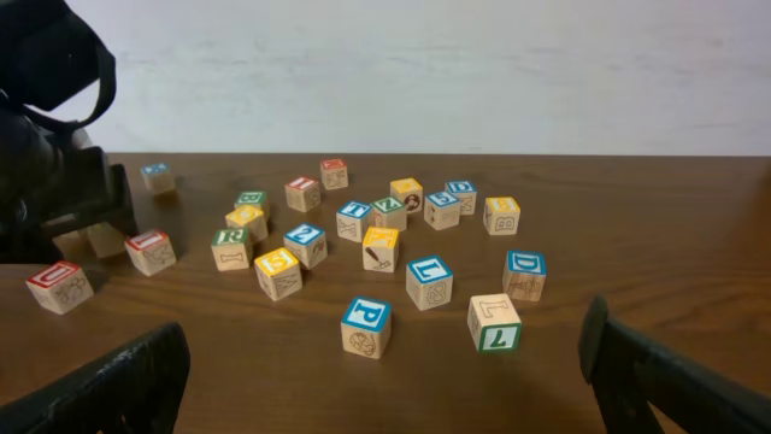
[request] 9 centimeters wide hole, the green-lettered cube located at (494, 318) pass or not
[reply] Yes.
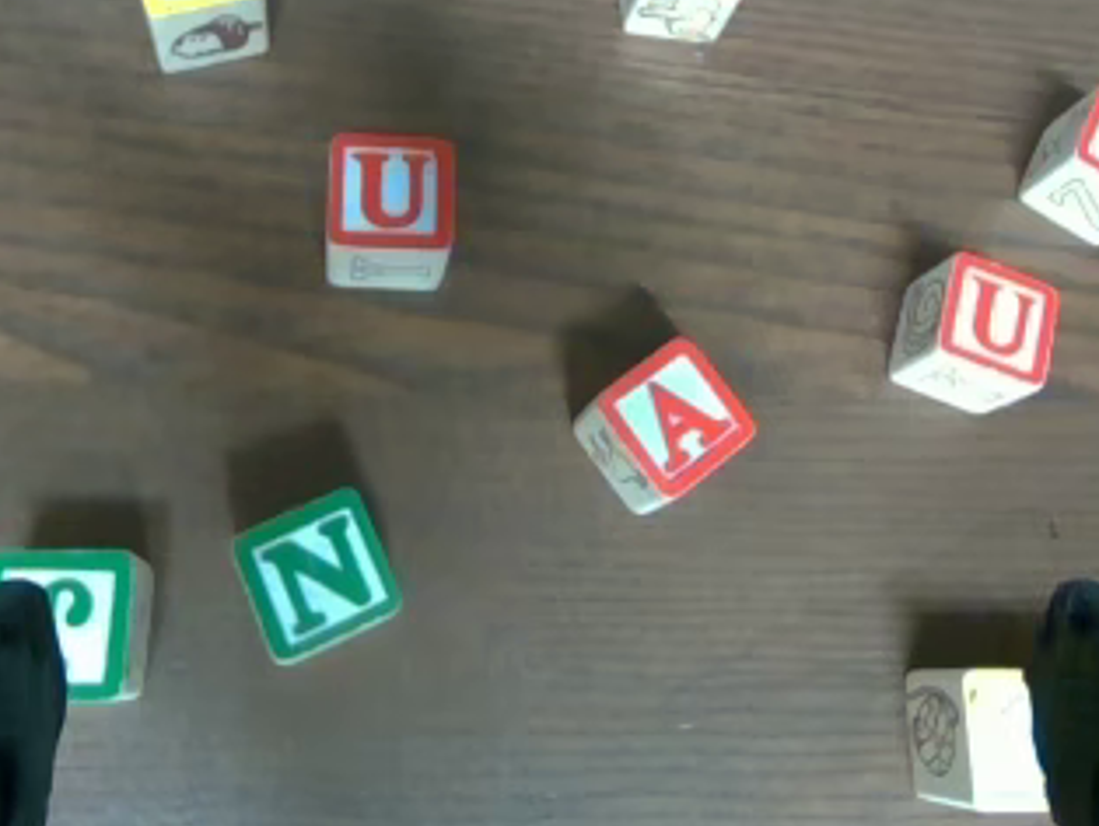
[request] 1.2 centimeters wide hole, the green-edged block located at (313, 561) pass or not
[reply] No.
